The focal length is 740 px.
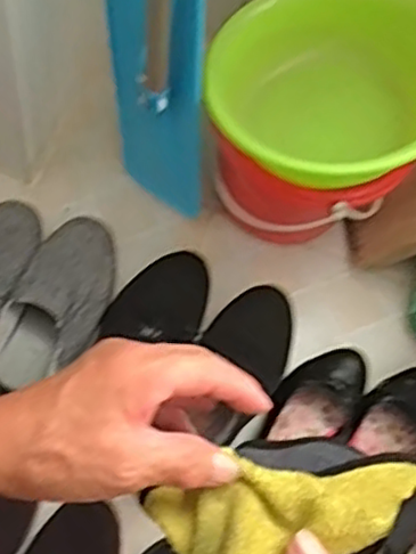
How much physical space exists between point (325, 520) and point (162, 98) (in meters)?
0.50

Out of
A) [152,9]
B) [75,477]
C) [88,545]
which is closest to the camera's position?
[75,477]

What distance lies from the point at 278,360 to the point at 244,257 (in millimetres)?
145

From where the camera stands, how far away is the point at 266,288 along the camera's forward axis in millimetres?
878

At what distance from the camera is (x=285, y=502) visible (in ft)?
1.19

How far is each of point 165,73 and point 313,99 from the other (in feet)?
0.55

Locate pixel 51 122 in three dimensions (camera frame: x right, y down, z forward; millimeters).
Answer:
(-193, -189, 905)

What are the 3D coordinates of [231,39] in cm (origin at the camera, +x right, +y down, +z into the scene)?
(2.3, -24.6, 79.2)

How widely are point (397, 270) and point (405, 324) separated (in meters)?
0.07

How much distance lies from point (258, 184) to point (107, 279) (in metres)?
0.20

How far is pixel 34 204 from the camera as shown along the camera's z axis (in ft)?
3.06

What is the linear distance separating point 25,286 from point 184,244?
0.21 m

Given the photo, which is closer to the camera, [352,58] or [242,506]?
[242,506]

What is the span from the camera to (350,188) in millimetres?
764

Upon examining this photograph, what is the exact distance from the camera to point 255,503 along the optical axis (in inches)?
14.36

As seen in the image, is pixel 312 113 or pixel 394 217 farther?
pixel 394 217

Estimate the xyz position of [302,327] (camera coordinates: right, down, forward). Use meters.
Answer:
(0.111, 0.062, 0.902)

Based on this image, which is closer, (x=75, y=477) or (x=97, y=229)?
(x=75, y=477)

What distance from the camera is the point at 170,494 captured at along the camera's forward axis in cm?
38.7

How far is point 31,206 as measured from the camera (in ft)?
2.92

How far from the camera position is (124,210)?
36.26 inches

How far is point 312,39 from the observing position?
2.558 ft

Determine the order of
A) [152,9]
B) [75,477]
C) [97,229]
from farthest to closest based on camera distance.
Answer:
[97,229] → [152,9] → [75,477]
